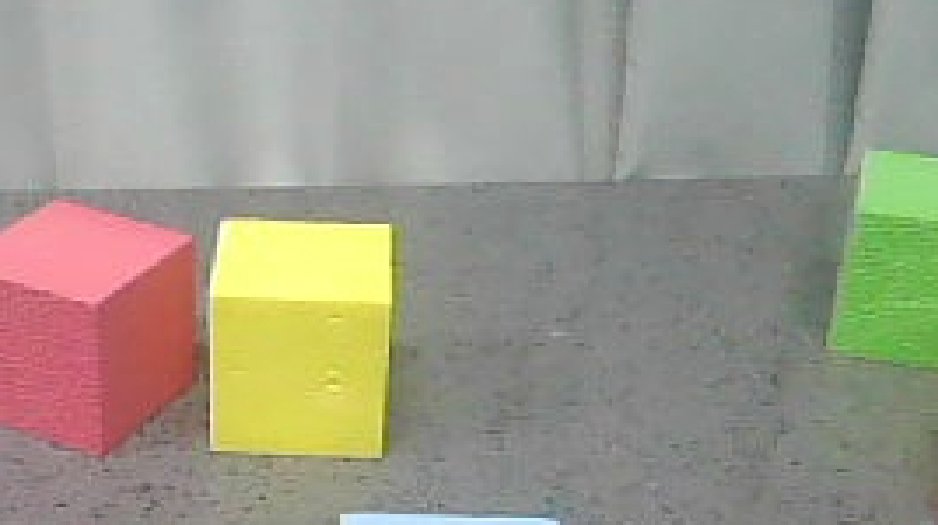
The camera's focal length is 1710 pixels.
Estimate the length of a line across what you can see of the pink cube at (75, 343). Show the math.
Physical size ≈ 8.9 cm
Opposite edges: (75, 204), (75, 446)
Apparent size = 446 - 204 = 242 px
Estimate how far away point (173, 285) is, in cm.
59.7
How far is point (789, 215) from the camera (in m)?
0.765
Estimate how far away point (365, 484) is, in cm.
57.7
